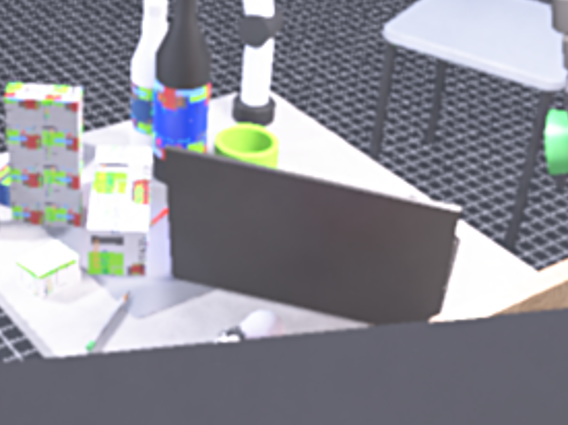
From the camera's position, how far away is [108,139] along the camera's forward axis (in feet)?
5.68

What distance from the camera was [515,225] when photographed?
2732mm

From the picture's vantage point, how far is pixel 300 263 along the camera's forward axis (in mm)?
1360

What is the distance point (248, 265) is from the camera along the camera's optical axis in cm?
138.8

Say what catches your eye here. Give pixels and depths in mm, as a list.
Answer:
- laptop [308, 240]: 1331 mm
- bottle [182, 77]: 1538 mm
- box [44, 155]: 1460 mm

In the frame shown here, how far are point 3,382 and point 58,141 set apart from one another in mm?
1075

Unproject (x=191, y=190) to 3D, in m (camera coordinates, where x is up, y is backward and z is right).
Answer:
(0.024, -1.329, -0.107)

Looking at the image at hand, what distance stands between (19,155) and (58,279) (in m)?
0.17

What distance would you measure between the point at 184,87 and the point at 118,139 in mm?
226

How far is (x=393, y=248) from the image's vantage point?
130.2 cm

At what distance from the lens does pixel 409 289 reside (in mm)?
1340

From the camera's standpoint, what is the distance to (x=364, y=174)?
5.610ft

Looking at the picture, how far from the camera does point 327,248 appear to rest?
1.33m

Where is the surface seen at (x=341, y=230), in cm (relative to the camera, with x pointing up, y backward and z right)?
(-2.0, -130.5, 6.5)
